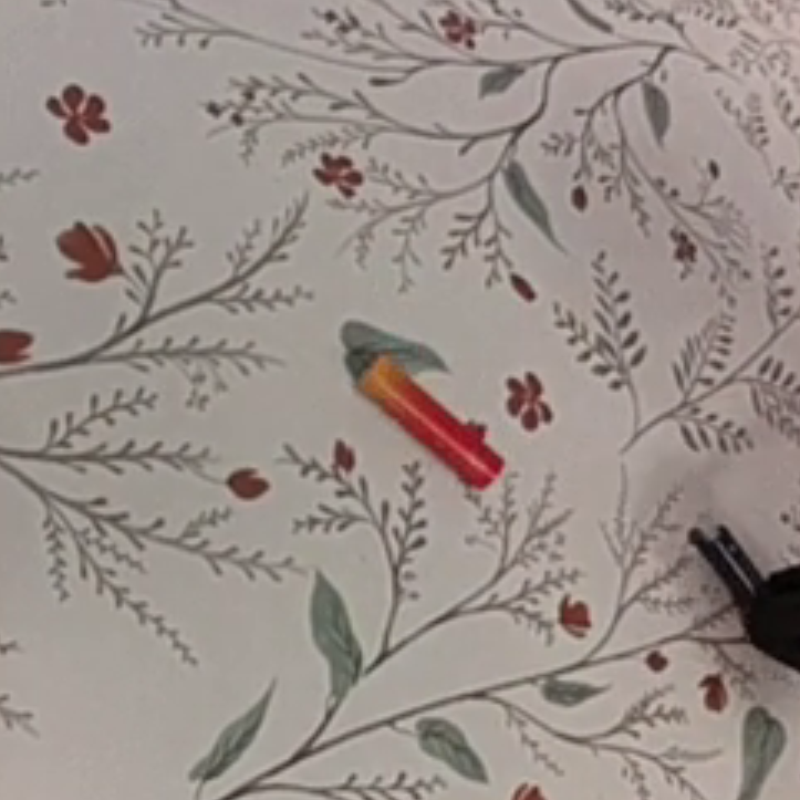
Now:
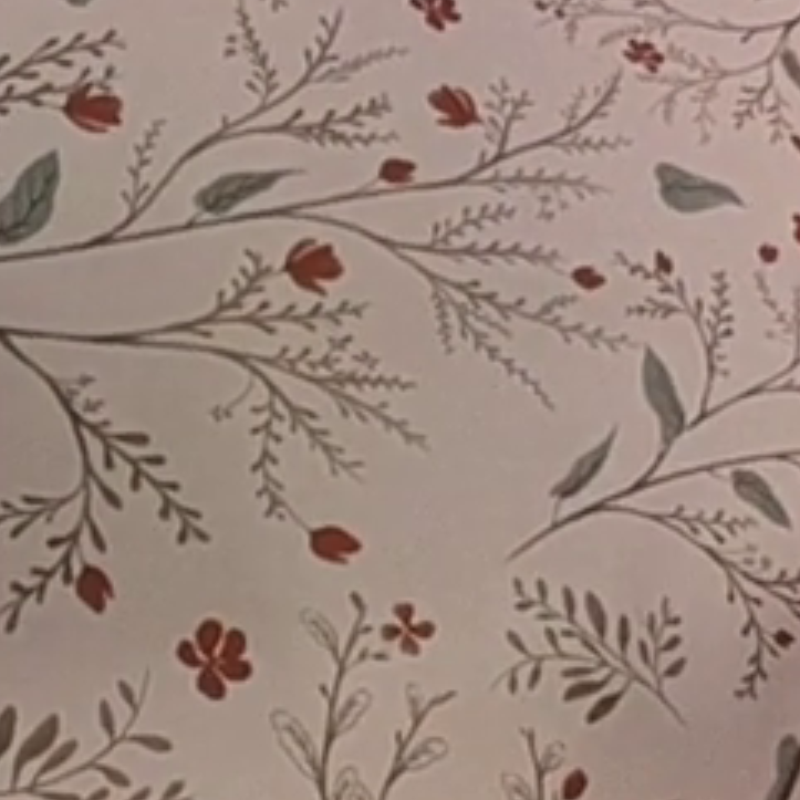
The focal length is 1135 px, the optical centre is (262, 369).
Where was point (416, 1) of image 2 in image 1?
[55, 104]
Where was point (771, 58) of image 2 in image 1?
[493, 174]
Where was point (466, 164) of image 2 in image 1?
[99, 333]
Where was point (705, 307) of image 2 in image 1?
[393, 511]
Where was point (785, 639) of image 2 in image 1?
out of view
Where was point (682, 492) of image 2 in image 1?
[355, 757]
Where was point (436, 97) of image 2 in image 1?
[68, 240]
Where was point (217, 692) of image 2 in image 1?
out of view
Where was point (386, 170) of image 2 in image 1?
out of view
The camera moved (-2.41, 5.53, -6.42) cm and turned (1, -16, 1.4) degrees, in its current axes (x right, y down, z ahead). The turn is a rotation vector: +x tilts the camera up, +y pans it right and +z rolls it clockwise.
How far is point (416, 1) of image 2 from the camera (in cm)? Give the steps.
Same point in image 1: (55, 104)
Lens distortion: too large to triangulate
Depth by eye ≈ 34.3 cm
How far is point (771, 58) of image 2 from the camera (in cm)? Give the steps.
Same point in image 1: (493, 174)
Lens distortion: too large to triangulate
Depth by eye ≈ 37.1 cm
